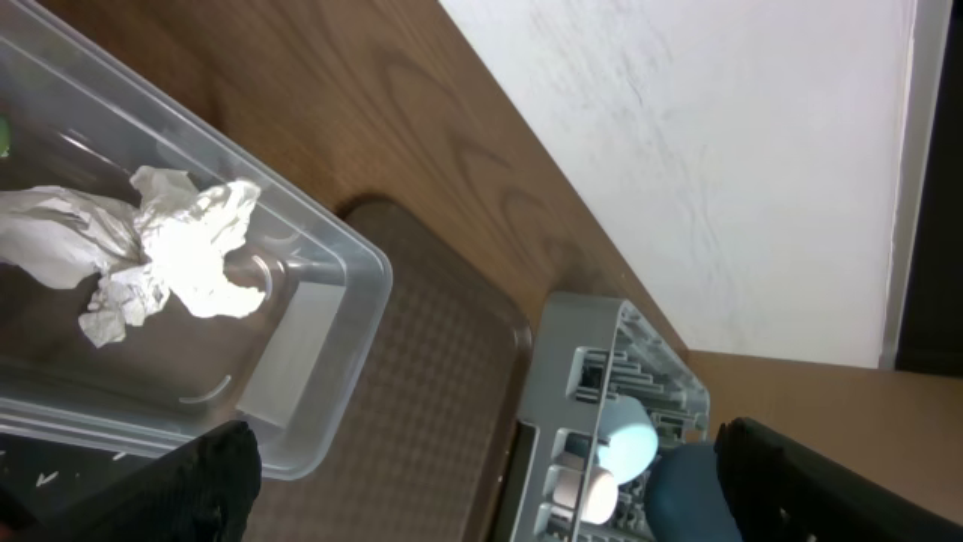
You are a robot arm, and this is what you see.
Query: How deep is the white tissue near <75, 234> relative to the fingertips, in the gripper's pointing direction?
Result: 135 mm
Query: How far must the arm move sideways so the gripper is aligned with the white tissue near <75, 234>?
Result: 187 mm to the left
